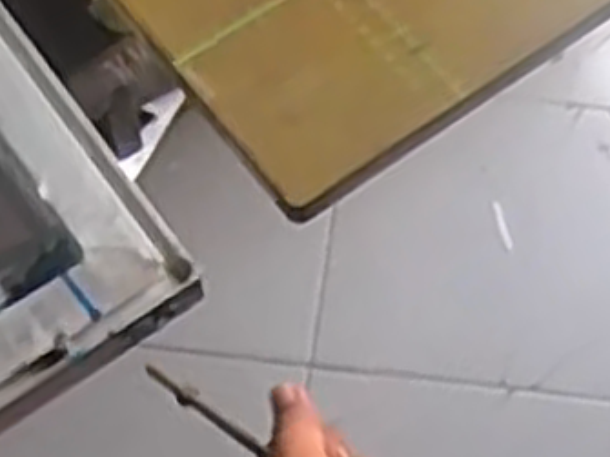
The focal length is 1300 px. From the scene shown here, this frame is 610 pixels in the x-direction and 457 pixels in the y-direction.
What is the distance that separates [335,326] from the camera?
1561 millimetres

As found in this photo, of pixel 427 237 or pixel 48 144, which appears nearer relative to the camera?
pixel 48 144

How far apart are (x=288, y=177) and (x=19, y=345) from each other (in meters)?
0.139

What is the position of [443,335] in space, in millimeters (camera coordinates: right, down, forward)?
(164, 126, 1544)

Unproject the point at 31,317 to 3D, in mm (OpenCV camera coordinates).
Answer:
(-110, 35, 535)

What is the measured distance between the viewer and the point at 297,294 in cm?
156.9

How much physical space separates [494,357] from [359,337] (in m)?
0.160

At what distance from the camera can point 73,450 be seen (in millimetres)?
1562

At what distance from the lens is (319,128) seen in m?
0.595

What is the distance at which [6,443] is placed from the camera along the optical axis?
1.553 m

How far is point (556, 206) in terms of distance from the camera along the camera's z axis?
1.595 metres

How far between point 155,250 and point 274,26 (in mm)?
140

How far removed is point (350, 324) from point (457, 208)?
0.627ft

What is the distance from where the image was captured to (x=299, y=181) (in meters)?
0.587

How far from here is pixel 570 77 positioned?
1686 millimetres

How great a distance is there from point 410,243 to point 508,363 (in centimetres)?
18.2

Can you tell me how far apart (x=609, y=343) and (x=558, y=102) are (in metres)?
0.325

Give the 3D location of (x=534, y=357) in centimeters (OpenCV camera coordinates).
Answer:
(27.0, 15.2, 153.3)

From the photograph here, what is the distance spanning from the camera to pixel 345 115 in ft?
1.967

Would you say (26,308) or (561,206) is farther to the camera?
(561,206)
